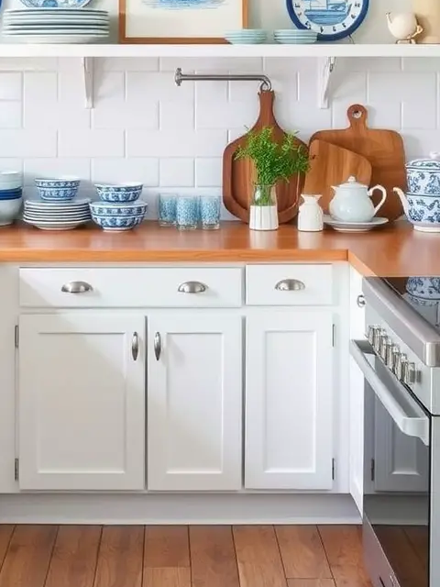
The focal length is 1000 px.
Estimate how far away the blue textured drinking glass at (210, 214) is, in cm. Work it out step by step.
Edges: (210, 195), (210, 230)
Real size ≈ 11.8 cm
Size in pixels = 230 − 195 = 35 px
Depth = focal length × real size / size in pixels = 1000 × 11.8 / 35 = 337.1 cm
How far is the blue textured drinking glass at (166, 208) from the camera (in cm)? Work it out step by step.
Edges: (167, 193), (167, 226)
Real size ≈ 11.4 cm
Size in pixels = 226 − 193 = 33 px
Depth = focal length × real size / size in pixels = 1000 × 11.4 / 33 = 345.5 cm
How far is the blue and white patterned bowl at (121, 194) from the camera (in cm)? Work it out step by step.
Edges: (96, 194), (141, 192)
Real size ≈ 15.5 cm
Size in pixels = √((141 − 96)² + (194 − 192)²) = 45 px
Depth = focal length × real size / size in pixels = 1000 × 15.5 / 45 = 344.4 cm
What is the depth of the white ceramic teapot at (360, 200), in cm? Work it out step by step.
Edges: (330, 200), (386, 199)
Real size ≈ 18.8 cm
Size in pixels = √((386 − 330)² + (200 − 199)²) = 56 px
Depth = focal length × real size / size in pixels = 1000 × 18.8 / 56 = 335.7 cm
